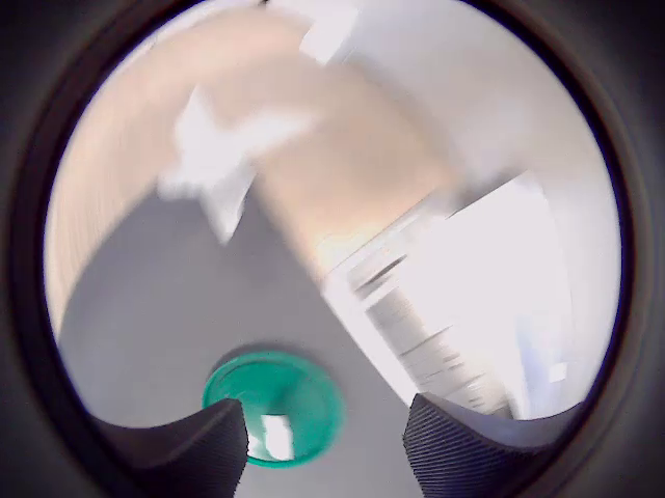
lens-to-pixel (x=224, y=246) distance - 0.155 meters
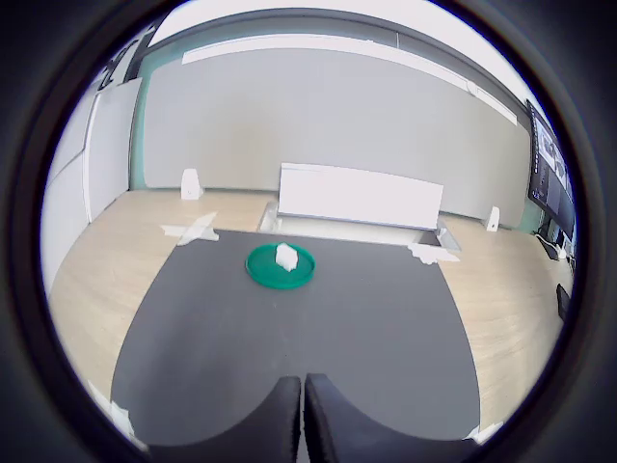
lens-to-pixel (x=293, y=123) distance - 0.433 meters
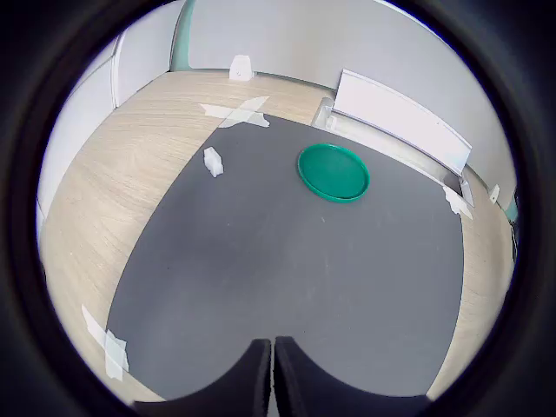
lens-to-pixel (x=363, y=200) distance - 0.260 meters
